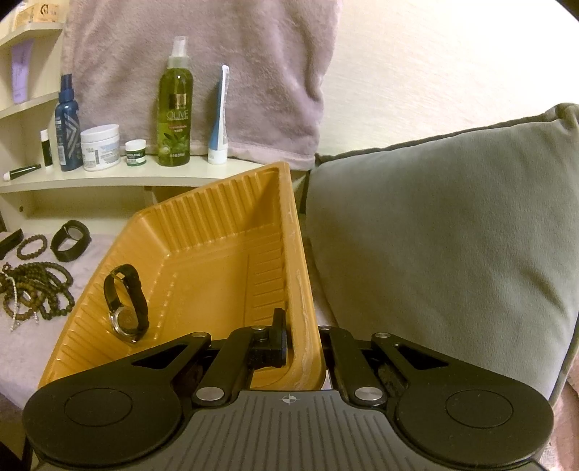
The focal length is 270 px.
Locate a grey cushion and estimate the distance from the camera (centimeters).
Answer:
(452, 236), 17.4 centimeters

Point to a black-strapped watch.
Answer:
[125,304]

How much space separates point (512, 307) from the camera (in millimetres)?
134

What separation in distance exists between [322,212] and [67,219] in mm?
446

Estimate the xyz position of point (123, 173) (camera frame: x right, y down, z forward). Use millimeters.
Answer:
(-222, -101, 305)

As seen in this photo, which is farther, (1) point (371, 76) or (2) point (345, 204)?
(1) point (371, 76)

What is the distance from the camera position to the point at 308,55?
1.002 feet

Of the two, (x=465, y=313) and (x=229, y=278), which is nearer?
(x=465, y=313)

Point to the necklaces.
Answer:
[40, 290]

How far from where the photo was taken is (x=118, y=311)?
18.4 cm

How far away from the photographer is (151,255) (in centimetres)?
27.3

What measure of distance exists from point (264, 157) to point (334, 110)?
14.9 centimetres

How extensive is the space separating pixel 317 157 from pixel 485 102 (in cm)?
40.2

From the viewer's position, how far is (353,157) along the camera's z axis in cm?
33.1

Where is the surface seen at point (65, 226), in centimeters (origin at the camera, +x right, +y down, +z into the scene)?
(-32.8, -3.2, 29.6)

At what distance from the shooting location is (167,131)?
0.31 meters

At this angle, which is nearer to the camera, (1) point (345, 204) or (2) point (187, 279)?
(2) point (187, 279)

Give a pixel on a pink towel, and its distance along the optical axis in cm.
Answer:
(217, 54), 29.0 cm

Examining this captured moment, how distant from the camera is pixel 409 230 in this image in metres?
0.21

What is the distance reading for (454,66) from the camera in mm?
354

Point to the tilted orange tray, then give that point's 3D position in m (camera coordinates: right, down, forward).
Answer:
(217,254), at (-0.075, 0.006, 0.278)

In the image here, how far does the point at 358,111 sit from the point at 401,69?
4.55 inches
